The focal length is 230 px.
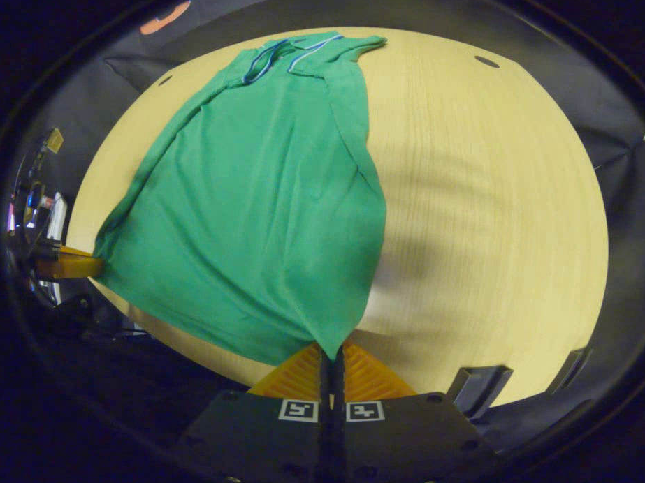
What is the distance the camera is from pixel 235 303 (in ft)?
0.547

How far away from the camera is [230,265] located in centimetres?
17.5

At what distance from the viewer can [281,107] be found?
0.206 m

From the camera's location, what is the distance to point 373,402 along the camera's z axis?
62mm

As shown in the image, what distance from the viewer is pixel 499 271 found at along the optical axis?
134mm

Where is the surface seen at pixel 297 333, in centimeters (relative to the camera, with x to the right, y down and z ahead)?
(-1.9, 7.8, 15.3)

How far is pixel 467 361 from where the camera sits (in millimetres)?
125

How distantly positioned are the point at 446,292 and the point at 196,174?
265 millimetres

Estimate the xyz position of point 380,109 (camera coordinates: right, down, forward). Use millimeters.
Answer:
(58, -156, 188)

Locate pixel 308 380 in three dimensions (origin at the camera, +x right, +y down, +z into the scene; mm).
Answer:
(-8, 78, 91)

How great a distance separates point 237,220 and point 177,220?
3.02 inches

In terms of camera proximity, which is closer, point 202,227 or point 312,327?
point 312,327

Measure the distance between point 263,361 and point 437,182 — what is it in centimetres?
22.4

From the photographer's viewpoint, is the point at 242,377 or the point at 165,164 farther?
the point at 165,164

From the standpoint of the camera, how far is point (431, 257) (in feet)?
0.492

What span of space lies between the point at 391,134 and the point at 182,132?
10.51 inches

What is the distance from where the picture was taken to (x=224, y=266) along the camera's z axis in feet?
0.578

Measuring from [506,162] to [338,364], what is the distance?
0.243m

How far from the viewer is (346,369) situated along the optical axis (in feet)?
0.332

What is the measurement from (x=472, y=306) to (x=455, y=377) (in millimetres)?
70

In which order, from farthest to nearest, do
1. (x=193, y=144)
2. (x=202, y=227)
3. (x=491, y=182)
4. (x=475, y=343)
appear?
(x=193, y=144), (x=202, y=227), (x=491, y=182), (x=475, y=343)

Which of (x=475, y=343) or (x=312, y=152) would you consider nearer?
(x=475, y=343)

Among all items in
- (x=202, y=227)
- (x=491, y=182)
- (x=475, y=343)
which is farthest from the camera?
(x=202, y=227)
